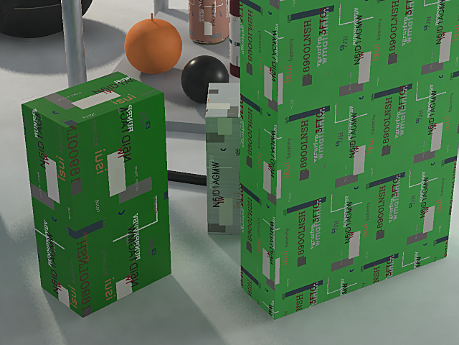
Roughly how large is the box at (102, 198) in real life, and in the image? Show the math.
Real size ≈ 19.1 cm
Edges: (90, 80), (114, 301)
Size in pixels = √((114 - 90)² + (301 - 80)²) = 222 px
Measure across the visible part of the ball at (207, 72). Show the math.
Real size ≈ 5.5 cm
Edges: (185, 93), (220, 61)
Size in pixels = √((220 - 185)² + (93 - 61)²) = 47 px
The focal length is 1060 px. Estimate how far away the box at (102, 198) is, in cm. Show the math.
Distance = focal length × real size / size in pixels = 1060 × 19.1 / 222 = 91.2 cm
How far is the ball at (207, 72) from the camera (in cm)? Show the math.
Distance = focal length × real size / size in pixels = 1060 × 5.5 / 47 = 124.0 cm
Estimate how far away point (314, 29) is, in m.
0.791
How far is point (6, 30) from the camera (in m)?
1.441
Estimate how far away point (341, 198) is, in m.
0.878
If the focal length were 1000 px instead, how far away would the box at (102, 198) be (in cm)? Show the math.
Distance = focal length × real size / size in pixels = 1000 × 19.1 / 222 = 86.0 cm
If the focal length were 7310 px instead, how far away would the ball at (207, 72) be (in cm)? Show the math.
Distance = focal length × real size / size in pixels = 7310 × 5.5 / 47 = 855.4 cm
